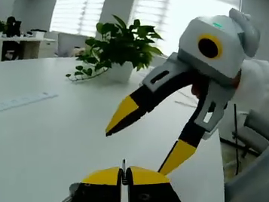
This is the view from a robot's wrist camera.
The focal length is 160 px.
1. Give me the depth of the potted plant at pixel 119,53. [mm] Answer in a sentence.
Relative to the camera, the potted plant at pixel 119,53 sits at a depth of 764 mm.
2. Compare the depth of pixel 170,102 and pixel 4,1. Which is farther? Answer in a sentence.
Comparing pixel 170,102 with pixel 4,1, the object at greater depth is pixel 4,1.
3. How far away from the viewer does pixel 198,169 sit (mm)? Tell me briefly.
Pixel 198,169 sits 339 mm from the camera.
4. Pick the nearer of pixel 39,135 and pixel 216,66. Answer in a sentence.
Out of pixel 39,135 and pixel 216,66, closest to the camera is pixel 216,66.
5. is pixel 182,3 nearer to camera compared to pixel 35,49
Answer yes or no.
yes
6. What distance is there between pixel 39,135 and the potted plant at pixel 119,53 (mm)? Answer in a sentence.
The Euclidean distance from pixel 39,135 to the potted plant at pixel 119,53 measures 573 mm.
